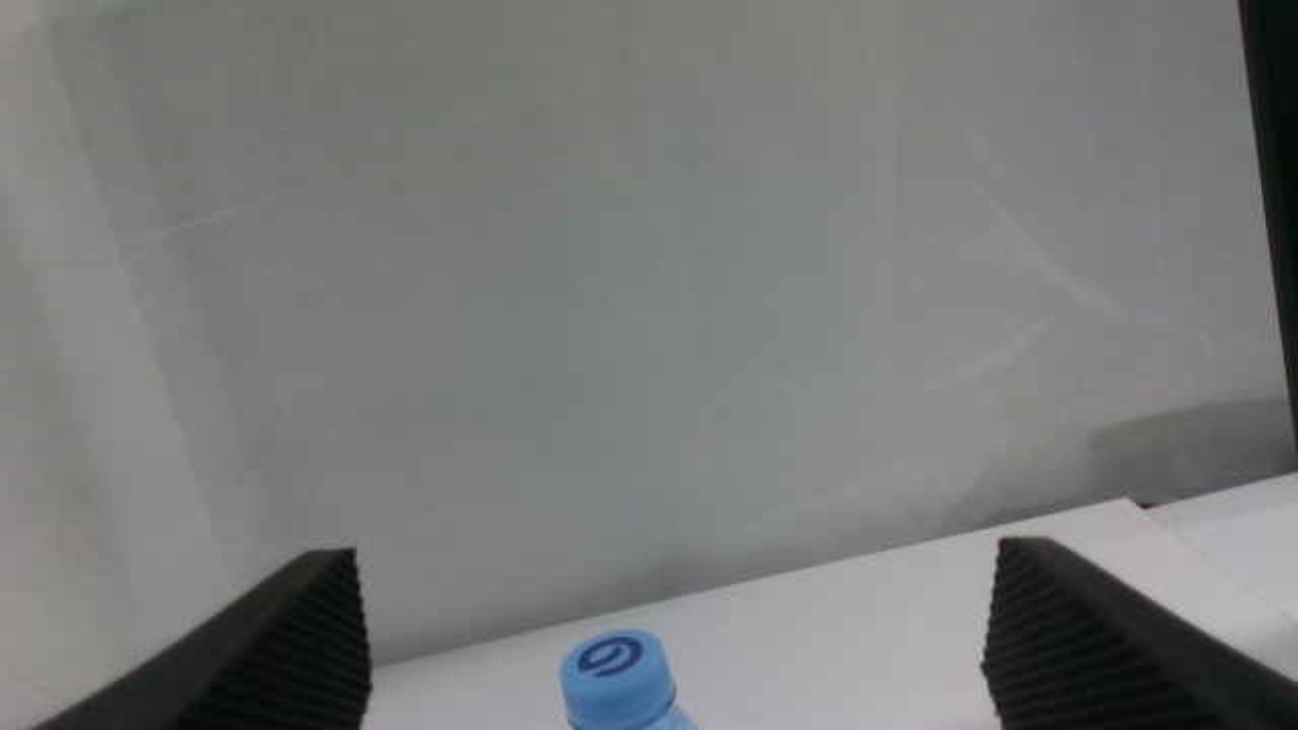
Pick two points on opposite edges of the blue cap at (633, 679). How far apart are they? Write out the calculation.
Real size ≈ 3.1 cm
Opposite edges: (565, 692), (671, 672)
Apparent size = √((671 − 565)² + (692 − 672)²) = 108 px
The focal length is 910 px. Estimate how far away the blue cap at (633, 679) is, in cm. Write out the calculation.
Depth = focal length × real size / apparent size = 910 × 3.1 / 108 = 26.1 cm
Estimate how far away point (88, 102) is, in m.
0.526
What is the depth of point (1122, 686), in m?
0.089
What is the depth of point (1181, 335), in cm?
61.8
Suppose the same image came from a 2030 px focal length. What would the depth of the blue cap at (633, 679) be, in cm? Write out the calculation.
Depth = focal length × real size / apparent size = 2030 × 3.1 / 108 = 58.3 cm
